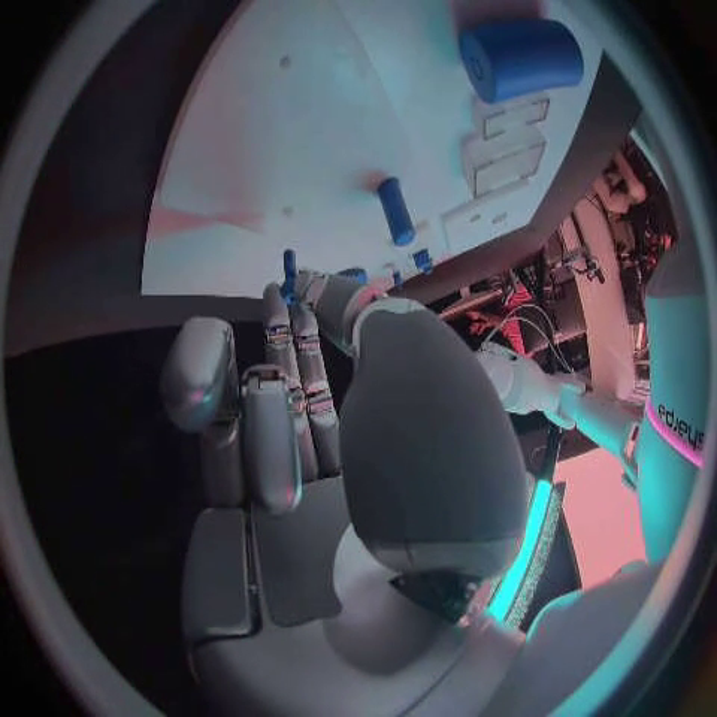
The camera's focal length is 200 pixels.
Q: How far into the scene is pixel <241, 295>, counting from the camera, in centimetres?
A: Around 22.2cm.
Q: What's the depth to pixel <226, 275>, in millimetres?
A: Around 172mm.
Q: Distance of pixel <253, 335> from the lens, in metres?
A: Around 0.309m.
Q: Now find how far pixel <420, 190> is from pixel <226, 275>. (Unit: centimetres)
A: Around 19.5cm.
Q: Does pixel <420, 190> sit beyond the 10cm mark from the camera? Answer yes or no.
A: Yes.
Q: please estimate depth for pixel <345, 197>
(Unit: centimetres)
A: Around 13.4cm.
